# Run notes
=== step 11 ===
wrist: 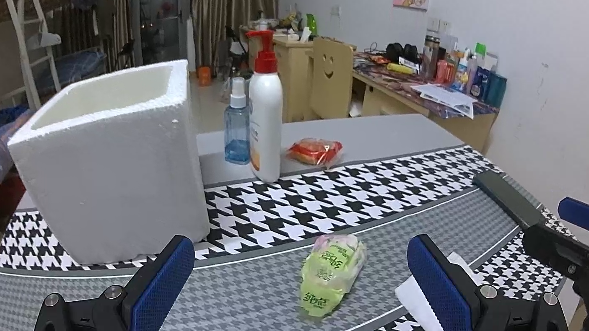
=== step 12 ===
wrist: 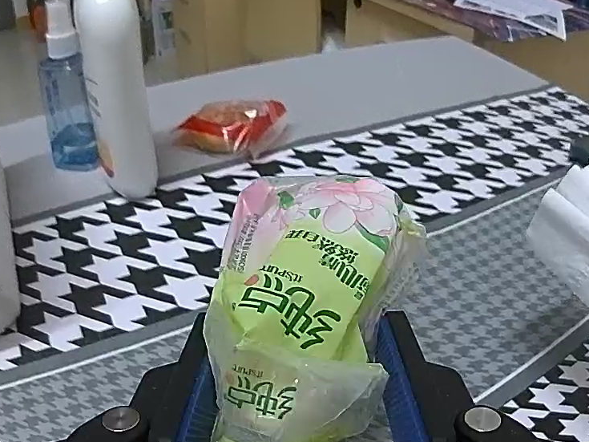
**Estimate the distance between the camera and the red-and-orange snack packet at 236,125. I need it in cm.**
36 centimeters

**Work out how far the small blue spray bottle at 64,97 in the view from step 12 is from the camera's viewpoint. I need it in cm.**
32 centimeters

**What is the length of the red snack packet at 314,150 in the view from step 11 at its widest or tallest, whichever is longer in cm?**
8 centimeters

